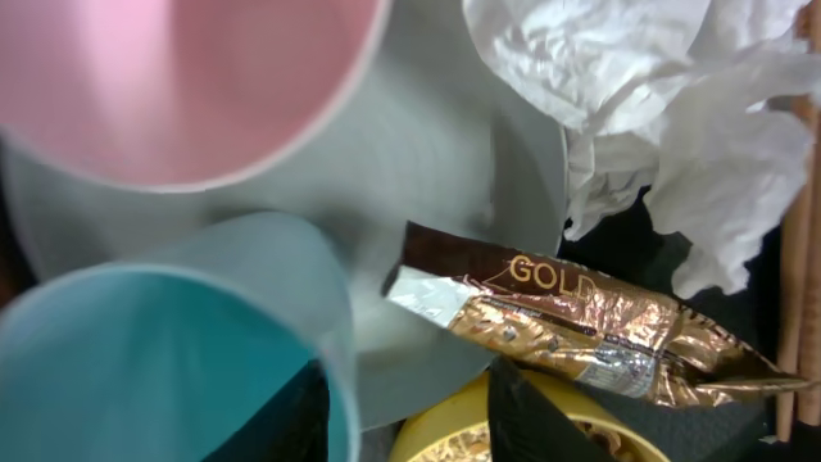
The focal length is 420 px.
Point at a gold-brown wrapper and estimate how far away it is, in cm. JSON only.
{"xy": [579, 320], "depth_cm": 13.9}
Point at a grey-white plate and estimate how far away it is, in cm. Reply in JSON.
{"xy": [463, 180], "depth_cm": 15.8}
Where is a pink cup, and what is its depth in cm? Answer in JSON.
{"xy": [180, 77], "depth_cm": 14.4}
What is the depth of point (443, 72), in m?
0.147
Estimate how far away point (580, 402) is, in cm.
14.4
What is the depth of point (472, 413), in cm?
14.2
